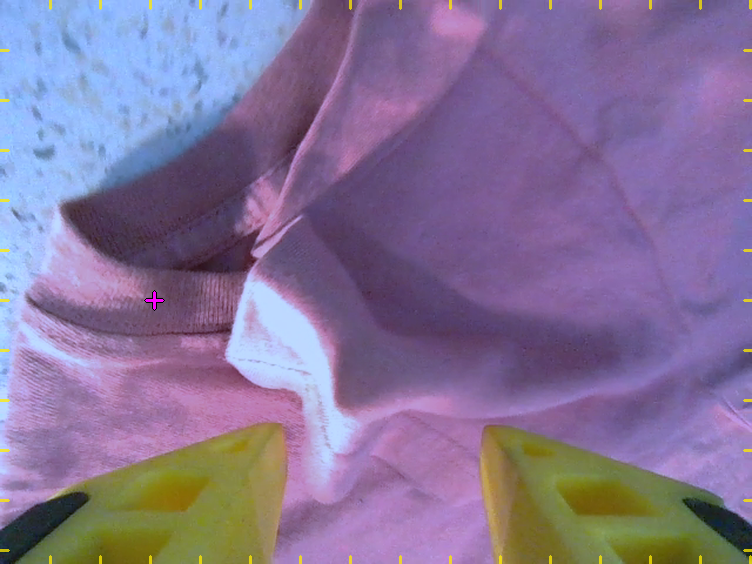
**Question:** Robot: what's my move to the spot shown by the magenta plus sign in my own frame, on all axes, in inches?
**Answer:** left: 2.3, up: 0.6, forward: 1.2

